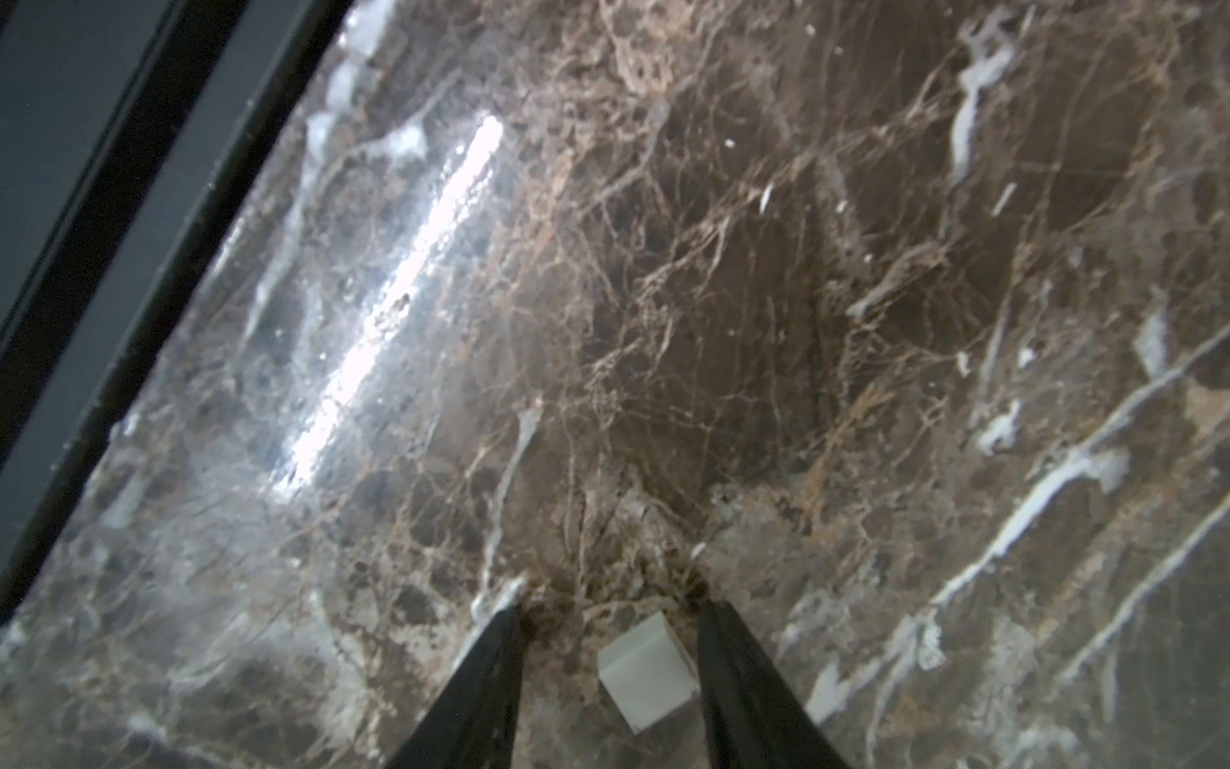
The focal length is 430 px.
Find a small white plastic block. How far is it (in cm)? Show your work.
Position in the image: (644, 671)
Edges: (610, 697), (684, 649)
Size in the image = sqrt((684 - 610)^2 + (697 - 649)^2) = 88 px
Actual size ≈ 2.0 cm
Depth = focal length * actual size / size in the image = 430 * 2.0 / 88 = 9.8 cm
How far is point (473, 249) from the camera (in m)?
0.087
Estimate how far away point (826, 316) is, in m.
0.095
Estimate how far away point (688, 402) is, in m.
0.095
